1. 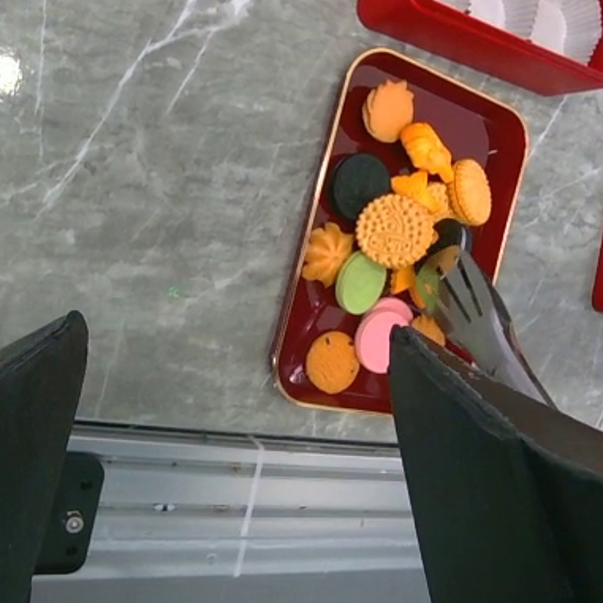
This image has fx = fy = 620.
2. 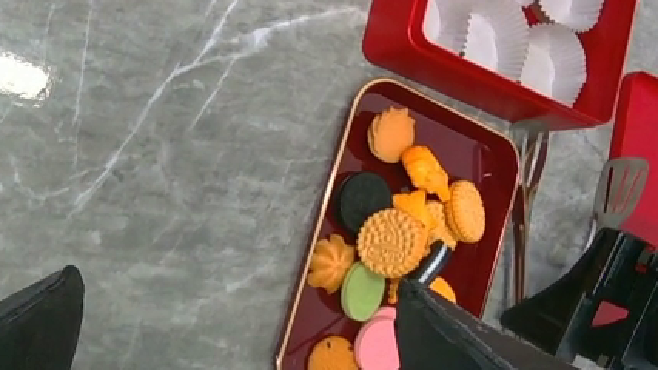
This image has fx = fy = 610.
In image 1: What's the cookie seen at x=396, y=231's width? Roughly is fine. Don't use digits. five centimetres
